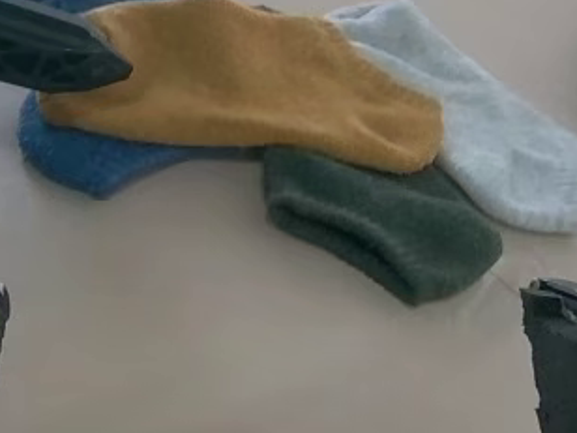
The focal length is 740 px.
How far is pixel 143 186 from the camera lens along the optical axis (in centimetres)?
27.3

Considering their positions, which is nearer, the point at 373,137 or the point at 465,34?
the point at 373,137

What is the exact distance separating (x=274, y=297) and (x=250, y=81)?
9.3cm

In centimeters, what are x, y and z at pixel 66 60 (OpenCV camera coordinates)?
(-7.7, -5.4, 24.7)

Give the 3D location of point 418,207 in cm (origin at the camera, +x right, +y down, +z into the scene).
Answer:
(4.8, -0.3, 28.3)

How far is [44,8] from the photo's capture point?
240 mm

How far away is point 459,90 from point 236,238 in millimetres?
159

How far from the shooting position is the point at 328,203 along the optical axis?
27.5cm

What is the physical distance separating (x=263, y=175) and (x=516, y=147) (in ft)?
0.402

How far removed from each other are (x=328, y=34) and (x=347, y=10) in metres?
0.074

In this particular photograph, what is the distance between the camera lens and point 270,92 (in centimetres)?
29.5

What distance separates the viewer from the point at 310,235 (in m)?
0.274

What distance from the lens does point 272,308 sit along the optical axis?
0.246m

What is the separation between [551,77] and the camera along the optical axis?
1.431 feet

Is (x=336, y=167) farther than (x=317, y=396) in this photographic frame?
Yes

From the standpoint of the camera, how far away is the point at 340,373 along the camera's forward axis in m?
0.233

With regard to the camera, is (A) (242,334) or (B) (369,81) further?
(B) (369,81)

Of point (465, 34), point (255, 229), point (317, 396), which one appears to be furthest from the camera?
point (465, 34)

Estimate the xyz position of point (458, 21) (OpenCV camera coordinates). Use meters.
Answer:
(0.101, -0.118, 0.462)

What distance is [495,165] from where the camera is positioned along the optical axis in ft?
1.075

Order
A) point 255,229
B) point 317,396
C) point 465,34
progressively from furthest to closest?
1. point 465,34
2. point 255,229
3. point 317,396

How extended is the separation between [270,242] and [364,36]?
6.06 inches

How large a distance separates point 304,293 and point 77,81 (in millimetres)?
110
